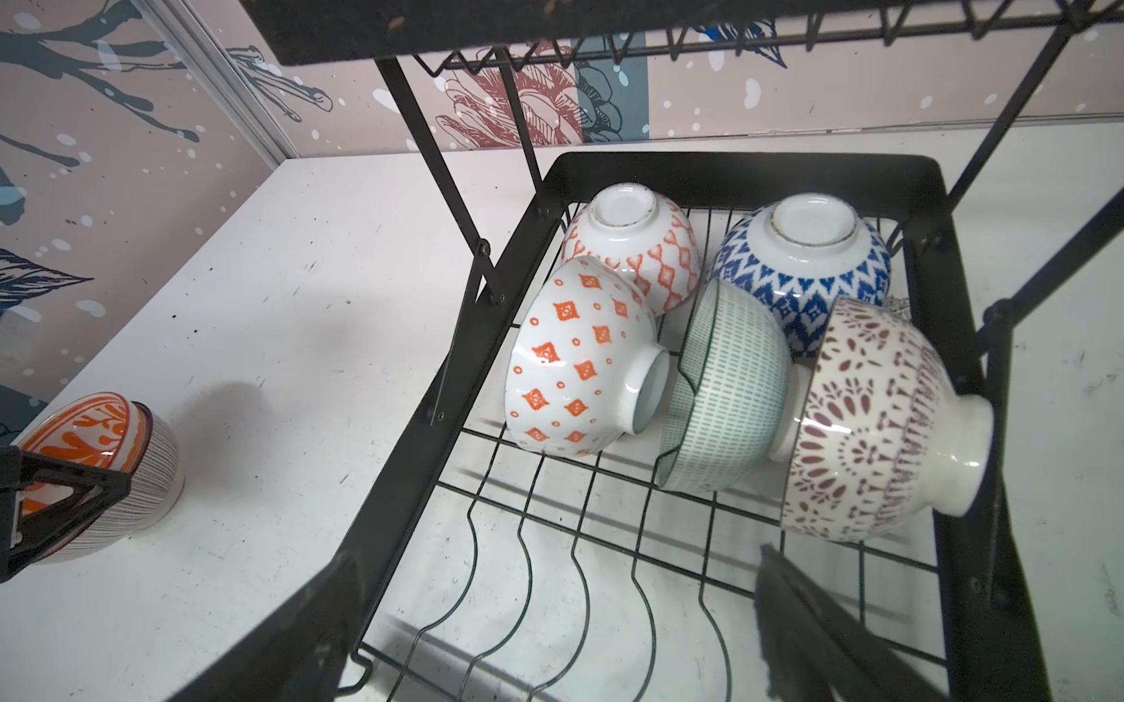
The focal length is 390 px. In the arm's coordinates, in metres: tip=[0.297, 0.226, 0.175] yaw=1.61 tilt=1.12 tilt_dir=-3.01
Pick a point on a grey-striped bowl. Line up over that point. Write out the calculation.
Grey-striped bowl: pixel (154, 480)
Going straight down, the gripper lands at: (617, 624)
Error right in the picture ≈ -0.340 m
Error up in the picture ≈ 0.084 m
Picture right, in the arm's axes = (cos(yaw), sin(yaw)) = (cos(1.61), sin(1.61)) = (-0.039, 0.999)
Picture up, in the arm's axes = (-sin(yaw), cos(yaw)) = (-0.999, -0.039)
Move = error right × picture right + error up × picture up = -0.340 × (-0.039, 0.999) + 0.084 × (-0.999, -0.039) = (-0.071, -0.343) m
New position = tip + move = (0.297, 0.226) + (-0.071, -0.343) = (0.226, -0.117) m
Distance to move = √((-0.071)² + (-0.343)²) = 0.350 m
Lined up before the move (within 0.02 m)? 0.350 ≥ 0.02, so no
